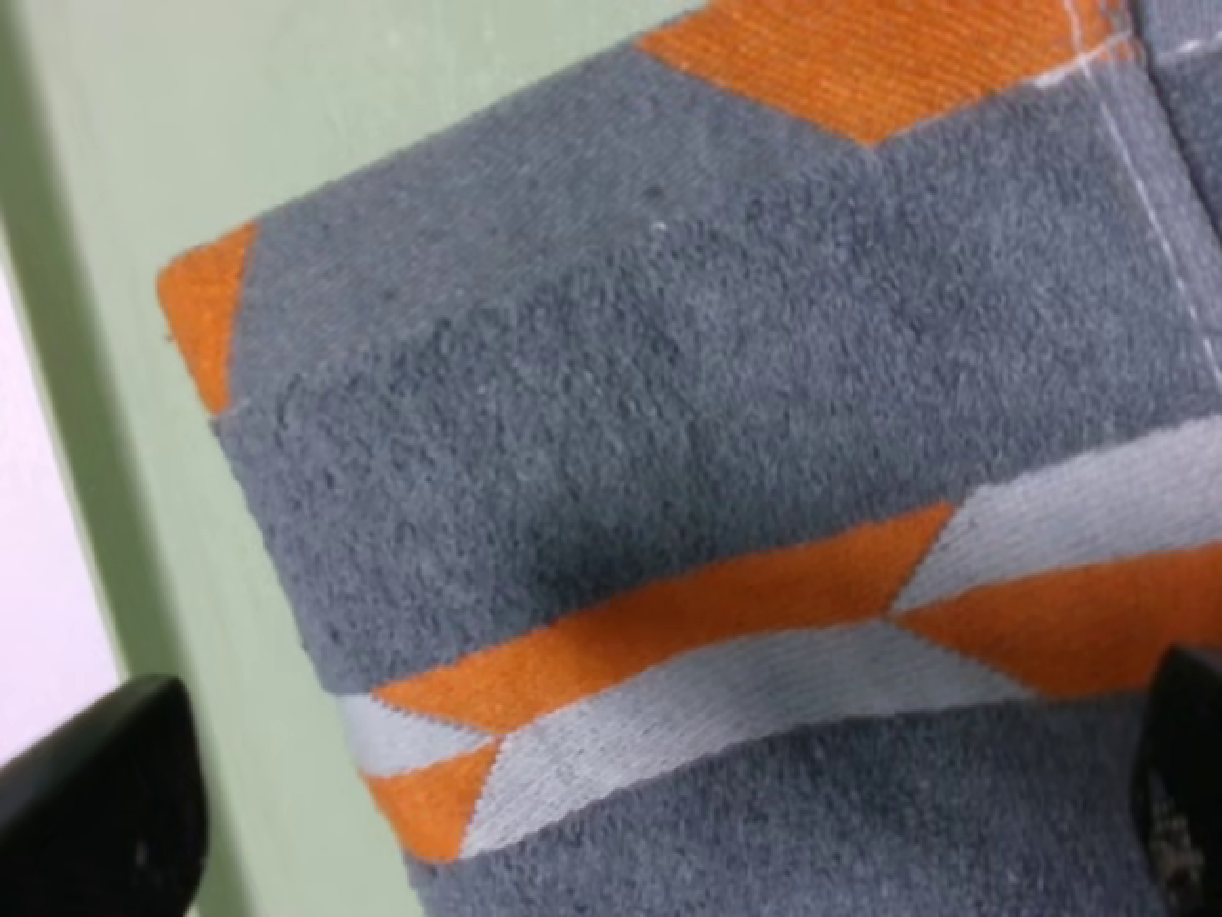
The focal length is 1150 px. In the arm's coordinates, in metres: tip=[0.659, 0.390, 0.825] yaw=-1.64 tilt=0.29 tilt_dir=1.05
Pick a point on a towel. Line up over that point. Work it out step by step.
Towel: at (724, 440)
Going straight down, the gripper lands at: (733, 575)
Gap right in the picture: about -0.002 m
Gap up in the picture: about 0.022 m
Picture right, in the arm's axes = (cos(yaw), sin(yaw)) = (cos(-1.64), sin(-1.64)) = (-0.069, -0.998)
Picture up, in the arm's axes = (-sin(yaw), cos(yaw)) = (0.998, -0.069)
Move = gap right * picture right + gap up * picture up = -0.002 * (-0.069, -0.998) + 0.022 * (0.998, -0.069) = (0.022, 0.000) m
Goal = tip + move = (0.659, 0.390) + (0.022, 0.000) = (0.681, 0.390) m
Distance to move = sqrt(0.022^2 + 0.000^2) = 0.022 m
Lined up before moving (within 0.02 m)? 0.022 >= 0.02, so no
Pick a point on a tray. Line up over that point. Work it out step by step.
Tray: at (107, 381)
Going straight down, the gripper lands at: (733, 575)
Gap right in the picture: about -0.131 m
Gap up in the picture: about 0.017 m
Picture right, in the arm's axes = (cos(yaw), sin(yaw)) = (cos(-1.64), sin(-1.64)) = (-0.069, -0.998)
Picture up, in the arm's axes = (-sin(yaw), cos(yaw)) = (0.998, -0.069)
Move = gap right * picture right + gap up * picture up = -0.131 * (-0.069, -0.998) + 0.017 * (0.998, -0.069) = (0.026, 0.130) m
Goal = tip + move = (0.659, 0.390) + (0.026, 0.130) = (0.685, 0.520) m
Distance to move = sqrt(0.026^2 + 0.130^2) = 0.133 m
Lined up before moving (within 0.02 m)? 0.133 >= 0.02, so no
